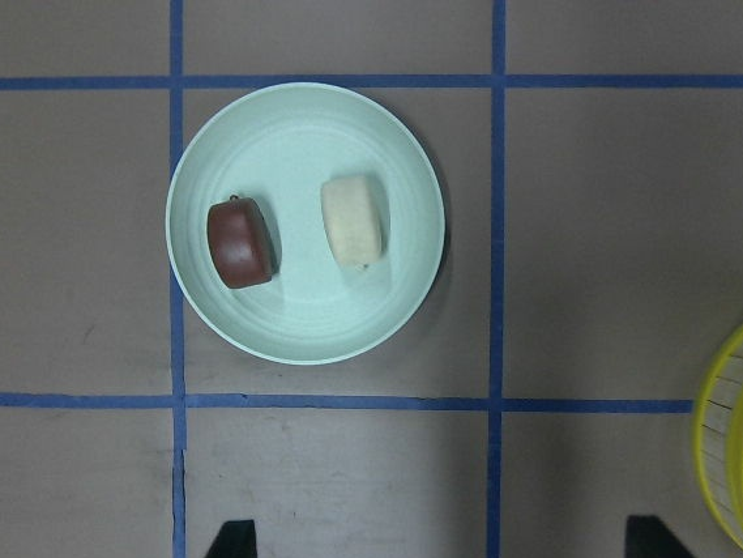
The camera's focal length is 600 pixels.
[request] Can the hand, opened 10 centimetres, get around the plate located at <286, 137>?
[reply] Nope
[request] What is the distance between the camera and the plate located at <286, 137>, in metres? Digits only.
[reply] 0.448
